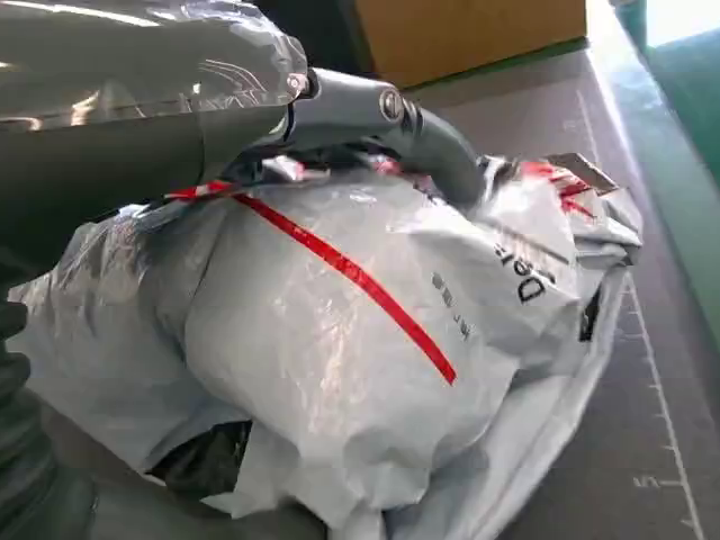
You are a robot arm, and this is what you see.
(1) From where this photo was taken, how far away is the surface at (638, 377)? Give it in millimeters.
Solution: 209
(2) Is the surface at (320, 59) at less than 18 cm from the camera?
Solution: no
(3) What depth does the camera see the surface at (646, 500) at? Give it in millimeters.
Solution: 168
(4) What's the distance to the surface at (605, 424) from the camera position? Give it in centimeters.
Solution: 19.6
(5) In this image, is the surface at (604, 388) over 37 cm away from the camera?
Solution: no
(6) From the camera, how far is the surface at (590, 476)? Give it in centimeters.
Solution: 18.1
